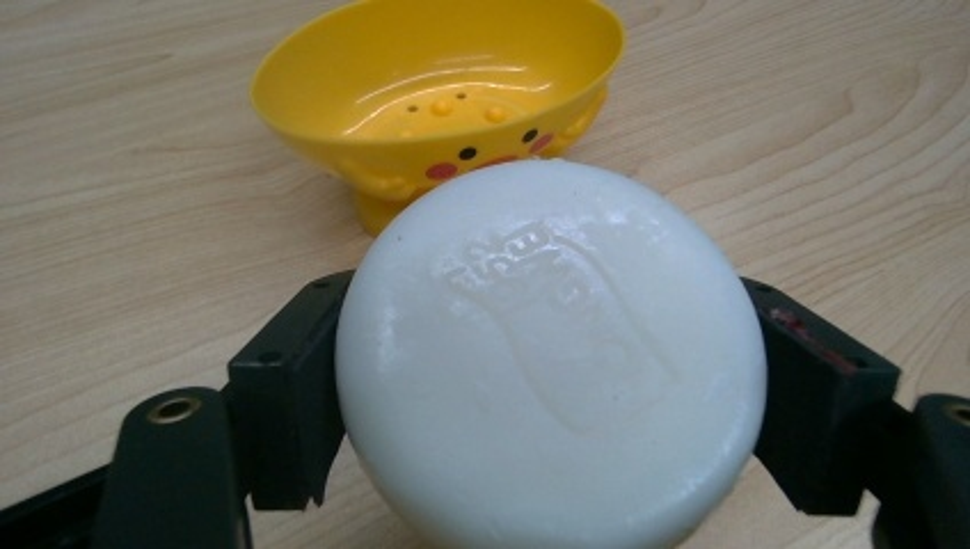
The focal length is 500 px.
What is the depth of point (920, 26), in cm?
28.8
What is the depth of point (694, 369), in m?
0.07
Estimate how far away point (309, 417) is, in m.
0.07
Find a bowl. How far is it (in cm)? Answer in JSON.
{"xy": [415, 90], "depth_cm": 19.2}
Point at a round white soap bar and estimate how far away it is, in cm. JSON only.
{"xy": [550, 353], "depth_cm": 6.7}
